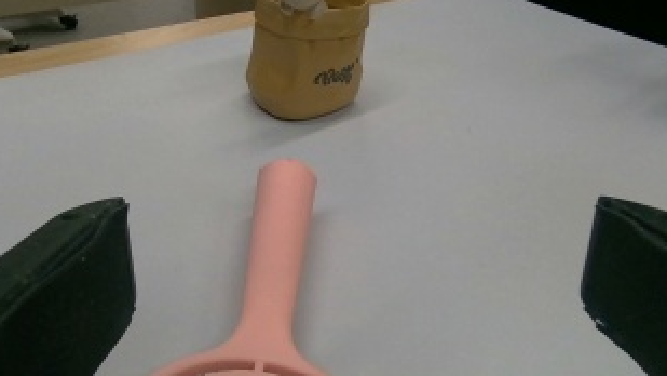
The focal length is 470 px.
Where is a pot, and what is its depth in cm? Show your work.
Pixel: (307, 57)
Endpoints: (256, 31), (363, 45)
Size in the image = √((363 − 256)² + (45 − 31)²) = 108 px
True size ≈ 7.4 cm
Distance = focal length × true size ÷ size in the image = 470 × 7.4 ÷ 108 = 32.2 cm
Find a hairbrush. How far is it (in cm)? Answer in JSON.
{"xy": [266, 357], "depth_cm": 16.1}
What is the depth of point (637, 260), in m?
0.077
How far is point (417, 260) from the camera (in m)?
0.236
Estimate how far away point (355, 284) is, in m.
0.221
